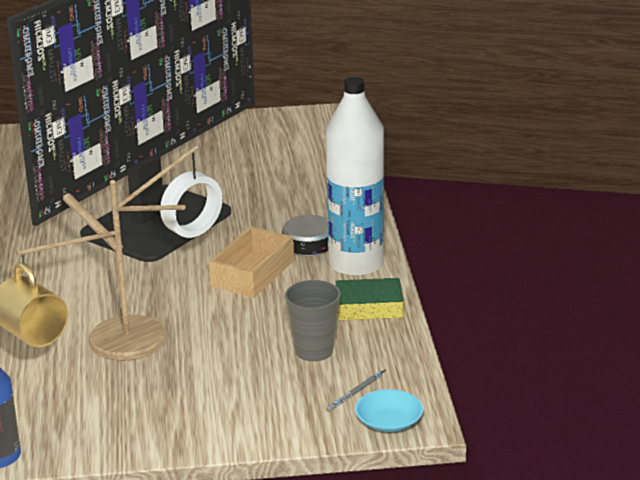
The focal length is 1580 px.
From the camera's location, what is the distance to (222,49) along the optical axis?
264.1cm

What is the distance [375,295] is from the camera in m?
2.35

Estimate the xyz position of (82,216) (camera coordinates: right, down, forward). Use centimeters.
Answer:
(-34.4, -3.4, 228.4)

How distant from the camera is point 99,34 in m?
2.38

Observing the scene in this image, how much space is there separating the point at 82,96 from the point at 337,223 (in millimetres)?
435

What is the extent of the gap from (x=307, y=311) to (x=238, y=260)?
0.32 meters

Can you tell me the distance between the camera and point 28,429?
6.991 feet

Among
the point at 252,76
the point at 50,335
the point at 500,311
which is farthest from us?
the point at 500,311

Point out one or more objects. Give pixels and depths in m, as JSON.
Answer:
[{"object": "tray", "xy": [251, 261], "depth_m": 2.511}, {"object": "can", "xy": [308, 234], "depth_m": 2.519}]

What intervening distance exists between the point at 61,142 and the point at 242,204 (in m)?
0.41

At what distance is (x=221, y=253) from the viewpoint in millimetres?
2451

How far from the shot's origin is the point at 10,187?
9.064 feet

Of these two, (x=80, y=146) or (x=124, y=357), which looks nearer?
(x=124, y=357)

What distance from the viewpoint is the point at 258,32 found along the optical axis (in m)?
4.68

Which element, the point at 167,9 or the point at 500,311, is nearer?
the point at 167,9

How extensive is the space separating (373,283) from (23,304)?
21.41 inches

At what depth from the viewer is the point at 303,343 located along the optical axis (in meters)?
2.25

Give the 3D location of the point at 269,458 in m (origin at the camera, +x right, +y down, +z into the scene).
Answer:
(-0.066, 0.286, 2.064)
